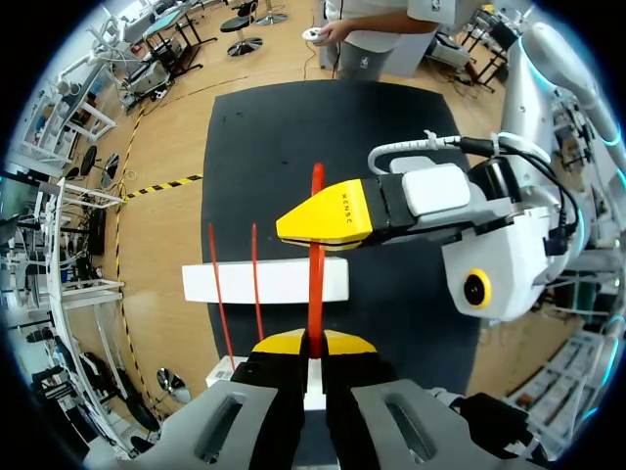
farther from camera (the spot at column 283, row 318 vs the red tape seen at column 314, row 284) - the spot at column 283, row 318
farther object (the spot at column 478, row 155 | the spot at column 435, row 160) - the spot at column 435, row 160
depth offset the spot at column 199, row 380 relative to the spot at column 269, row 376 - 42.6 in
